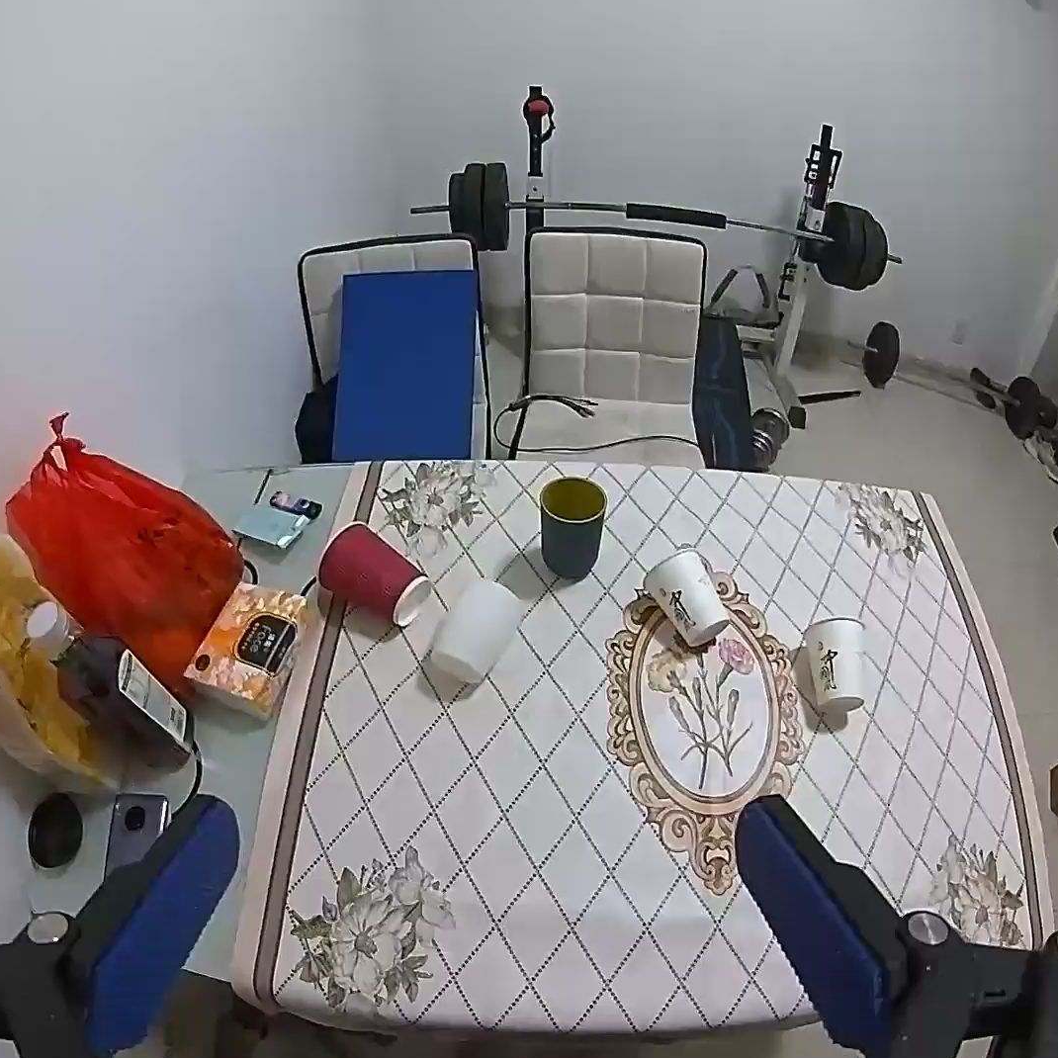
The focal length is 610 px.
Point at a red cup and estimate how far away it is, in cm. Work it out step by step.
Pixel: (367, 571)
Edges: (328, 544), (420, 609)
Size in the image = √((420 - 328)² + (609 - 544)²) = 113 px
Physical size ≈ 12.7 cm
Depth = focal length × physical size / size in the image = 610 × 12.7 / 113 = 68.6 cm
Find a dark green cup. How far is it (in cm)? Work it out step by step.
Pixel: (570, 503)
Edges: (573, 478), (573, 579)
Size in the image = 579 - 478 = 101 px
Physical size ≈ 12.1 cm
Depth = focal length × physical size / size in the image = 610 × 12.1 / 101 = 73.1 cm
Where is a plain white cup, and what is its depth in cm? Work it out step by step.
Pixel: (477, 629)
Edges: (448, 673), (505, 588)
Size in the image = √((505 - 448)² + (673 - 588)²) = 102 px
Physical size ≈ 10.8 cm
Depth = focal length × physical size / size in the image = 610 × 10.8 / 102 = 64.6 cm
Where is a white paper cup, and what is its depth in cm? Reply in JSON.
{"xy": [834, 642], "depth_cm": 57.9}
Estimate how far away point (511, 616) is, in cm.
64.7
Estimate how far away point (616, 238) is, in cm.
112.3
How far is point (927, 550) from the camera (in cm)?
72.1
